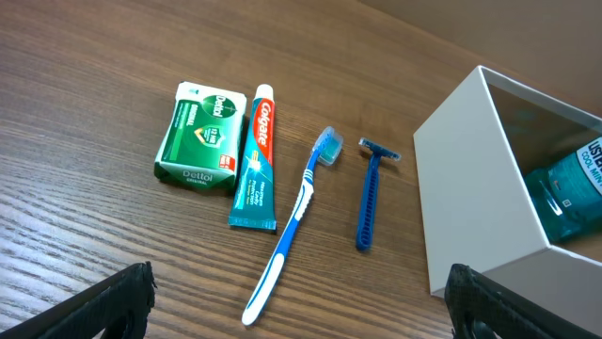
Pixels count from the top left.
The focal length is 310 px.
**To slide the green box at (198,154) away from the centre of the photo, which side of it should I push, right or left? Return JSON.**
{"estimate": "right"}

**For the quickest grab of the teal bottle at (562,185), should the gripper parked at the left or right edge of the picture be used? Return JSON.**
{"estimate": "right"}

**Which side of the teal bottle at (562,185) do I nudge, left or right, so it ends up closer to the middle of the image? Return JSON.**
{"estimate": "right"}

